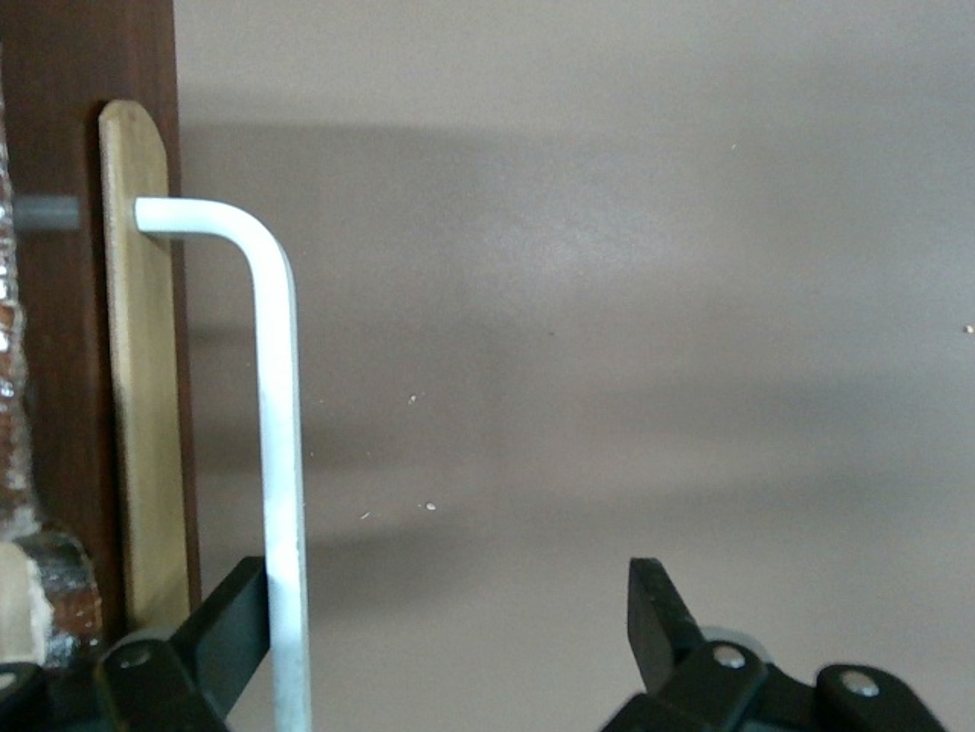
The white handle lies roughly 12.2 centimeters from the fingertips.
